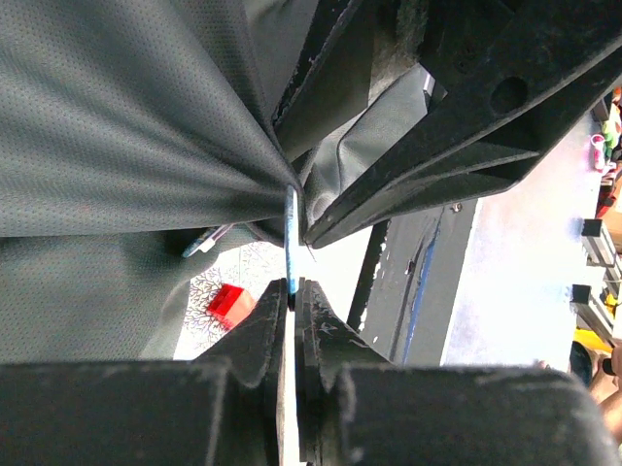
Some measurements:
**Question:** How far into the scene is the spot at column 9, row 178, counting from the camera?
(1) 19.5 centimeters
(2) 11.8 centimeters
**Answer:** (2)

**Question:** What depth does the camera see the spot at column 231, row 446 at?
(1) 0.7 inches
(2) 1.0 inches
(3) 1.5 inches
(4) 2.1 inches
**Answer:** (3)

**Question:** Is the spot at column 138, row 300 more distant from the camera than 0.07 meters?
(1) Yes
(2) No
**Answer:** (1)

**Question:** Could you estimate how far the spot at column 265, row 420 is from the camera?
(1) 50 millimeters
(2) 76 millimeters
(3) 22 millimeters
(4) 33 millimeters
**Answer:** (1)

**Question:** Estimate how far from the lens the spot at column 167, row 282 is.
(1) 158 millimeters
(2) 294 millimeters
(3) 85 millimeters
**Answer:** (1)

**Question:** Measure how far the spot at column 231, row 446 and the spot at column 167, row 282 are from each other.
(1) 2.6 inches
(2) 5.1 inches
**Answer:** (2)

